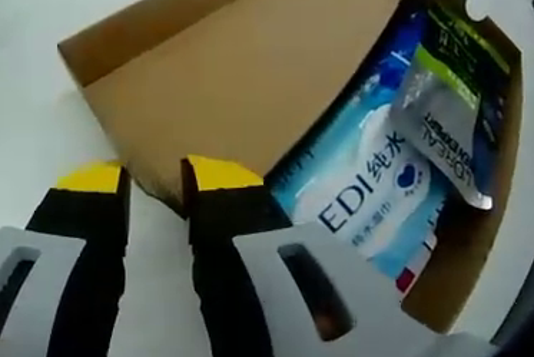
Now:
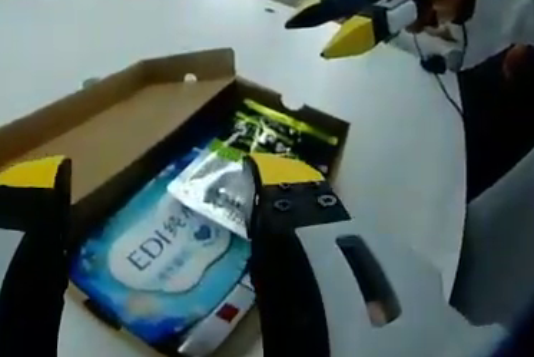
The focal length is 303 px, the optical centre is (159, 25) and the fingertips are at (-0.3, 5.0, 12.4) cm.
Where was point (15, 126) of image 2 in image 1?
[132, 14]
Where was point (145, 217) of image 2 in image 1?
[344, 154]
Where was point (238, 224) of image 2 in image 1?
[445, 162]
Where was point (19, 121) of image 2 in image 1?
[136, 6]
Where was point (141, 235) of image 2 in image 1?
[339, 182]
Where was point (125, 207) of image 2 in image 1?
[321, 136]
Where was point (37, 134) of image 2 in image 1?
[166, 21]
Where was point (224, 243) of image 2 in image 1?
[424, 189]
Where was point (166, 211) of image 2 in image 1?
[371, 146]
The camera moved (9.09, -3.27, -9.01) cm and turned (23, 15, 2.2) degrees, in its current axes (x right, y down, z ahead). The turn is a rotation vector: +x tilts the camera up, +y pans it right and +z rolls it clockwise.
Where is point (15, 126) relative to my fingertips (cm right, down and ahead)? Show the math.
Same point in image 1: (132, 14)
Lens distortion: too large to triangulate
Depth ≈ 30.0 cm
Right of the camera ≈ -16.3 cm
Down from the camera ≈ 11.4 cm
From the fingertips = (right, down, depth) - fingertips = (-16.3, 11.4, 30.0) - (-0.3, 5.0, 12.4) = (-16.0, 6.4, 17.6) cm
Between the fingers? no
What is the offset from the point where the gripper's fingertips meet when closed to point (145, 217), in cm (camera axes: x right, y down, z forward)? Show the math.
Same point in image 1: (344, 154)
Lens distortion: too large to triangulate
Depth ≈ 21.7 cm
Right of the camera ≈ -1.2 cm
Down from the camera ≈ 16.1 cm
From the fingertips = (right, down, depth) - fingertips = (-1.2, 16.1, 21.7) - (-0.3, 5.0, 12.4) = (-0.9, 11.1, 9.3) cm
Between the fingers? no
